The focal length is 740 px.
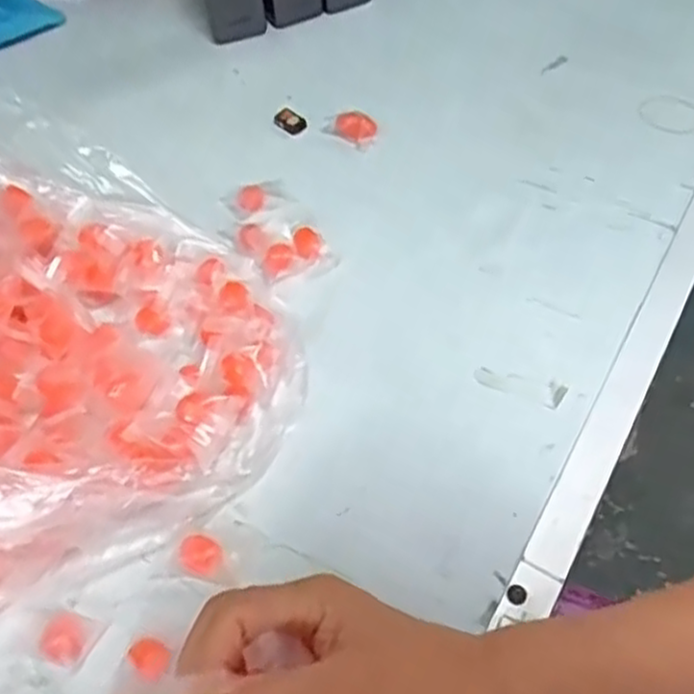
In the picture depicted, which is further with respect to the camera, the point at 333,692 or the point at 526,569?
the point at 526,569

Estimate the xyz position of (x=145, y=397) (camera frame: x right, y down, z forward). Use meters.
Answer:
(-0.121, 0.030, 0.448)

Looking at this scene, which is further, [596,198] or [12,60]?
[12,60]

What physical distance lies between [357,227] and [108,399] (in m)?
0.227

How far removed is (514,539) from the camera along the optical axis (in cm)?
40.5

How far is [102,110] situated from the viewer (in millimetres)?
682

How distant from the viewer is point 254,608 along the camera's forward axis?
0.291 meters

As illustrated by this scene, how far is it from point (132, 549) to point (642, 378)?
1.060ft

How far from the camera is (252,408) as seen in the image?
457 millimetres

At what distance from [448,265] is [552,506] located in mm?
193

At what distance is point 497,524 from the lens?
41.2cm

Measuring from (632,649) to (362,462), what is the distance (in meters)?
0.178

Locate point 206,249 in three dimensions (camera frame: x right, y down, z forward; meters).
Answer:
(-0.098, -0.068, 0.519)

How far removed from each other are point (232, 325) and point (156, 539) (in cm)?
14.2

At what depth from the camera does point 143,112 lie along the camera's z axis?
668 millimetres

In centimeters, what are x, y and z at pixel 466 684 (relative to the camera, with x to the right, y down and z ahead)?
(4.6, 12.9, 28.4)

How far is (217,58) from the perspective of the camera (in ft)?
2.353

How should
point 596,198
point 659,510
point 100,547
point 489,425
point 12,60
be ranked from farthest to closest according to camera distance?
point 659,510 → point 12,60 → point 596,198 → point 489,425 → point 100,547

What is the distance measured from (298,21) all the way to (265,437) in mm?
482

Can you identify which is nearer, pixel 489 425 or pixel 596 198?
pixel 489 425

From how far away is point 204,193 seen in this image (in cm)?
60.6

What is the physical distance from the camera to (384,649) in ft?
0.917

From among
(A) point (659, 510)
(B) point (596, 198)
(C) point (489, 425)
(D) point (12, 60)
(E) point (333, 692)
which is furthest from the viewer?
(A) point (659, 510)
